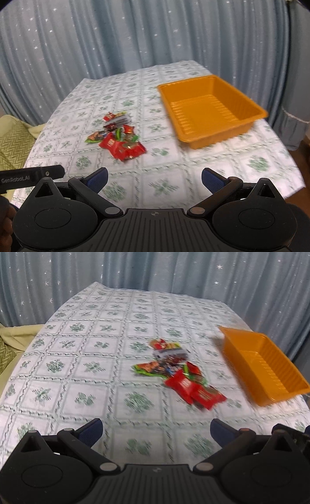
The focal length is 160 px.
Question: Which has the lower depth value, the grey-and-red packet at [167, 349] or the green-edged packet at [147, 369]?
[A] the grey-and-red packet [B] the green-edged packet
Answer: B

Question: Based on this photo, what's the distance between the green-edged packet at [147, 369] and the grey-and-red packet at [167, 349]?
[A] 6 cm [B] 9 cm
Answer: B

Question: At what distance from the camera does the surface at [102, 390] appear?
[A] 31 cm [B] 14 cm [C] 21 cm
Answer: A

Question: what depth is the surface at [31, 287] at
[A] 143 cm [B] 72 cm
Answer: B

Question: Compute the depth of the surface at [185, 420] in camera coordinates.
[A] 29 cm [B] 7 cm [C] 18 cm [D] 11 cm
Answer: A

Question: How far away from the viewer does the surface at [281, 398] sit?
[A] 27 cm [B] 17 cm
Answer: A

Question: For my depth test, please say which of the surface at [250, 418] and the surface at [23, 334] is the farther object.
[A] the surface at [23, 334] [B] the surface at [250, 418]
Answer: A

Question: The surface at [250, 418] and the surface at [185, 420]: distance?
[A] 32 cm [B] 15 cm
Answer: B

